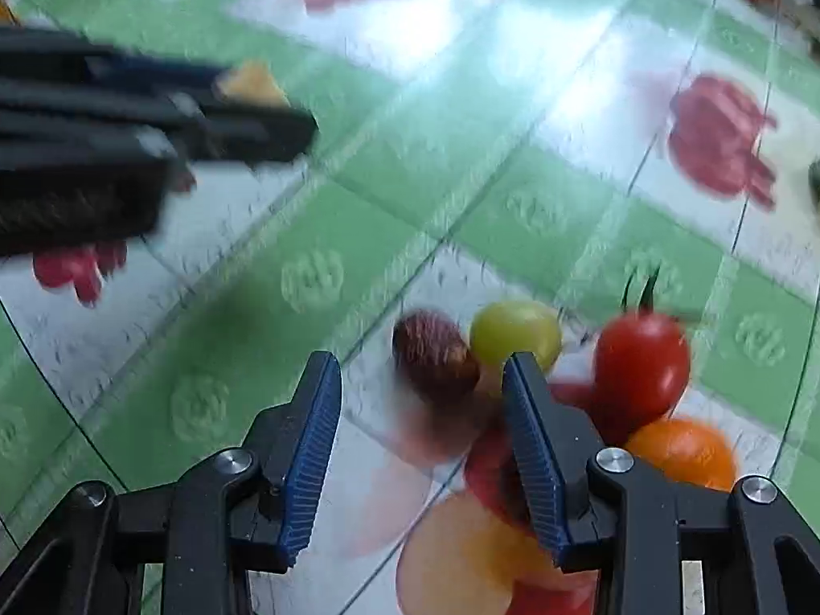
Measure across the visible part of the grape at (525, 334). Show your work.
Actual span: about 2.7 cm
Opposite edges: (469, 347), (562, 327)
Span in pixels = sqrt((562 - 469)^2 + (347 - 327)^2) = 95 px
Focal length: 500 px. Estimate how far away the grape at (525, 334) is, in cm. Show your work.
Depth = focal length * actual span / span in pixels = 500 * 2.7 / 95 = 14.2 cm
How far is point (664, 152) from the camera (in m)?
0.192
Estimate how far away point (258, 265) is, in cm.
17.1
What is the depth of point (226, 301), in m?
0.164
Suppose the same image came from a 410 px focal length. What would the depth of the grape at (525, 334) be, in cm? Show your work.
Depth = focal length * actual span / span in pixels = 410 * 2.7 / 95 = 11.7 cm
